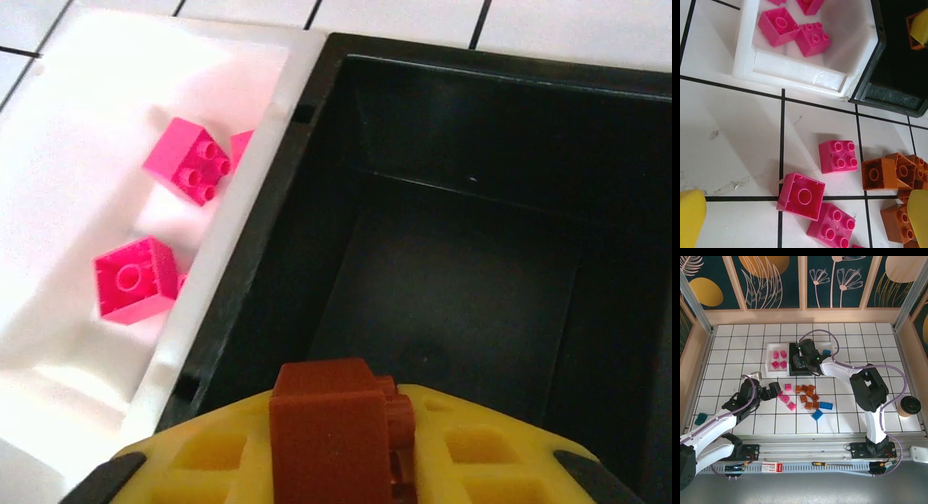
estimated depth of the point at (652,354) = 0.096m
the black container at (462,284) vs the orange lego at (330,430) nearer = the orange lego
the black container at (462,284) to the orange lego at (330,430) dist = 0.129m
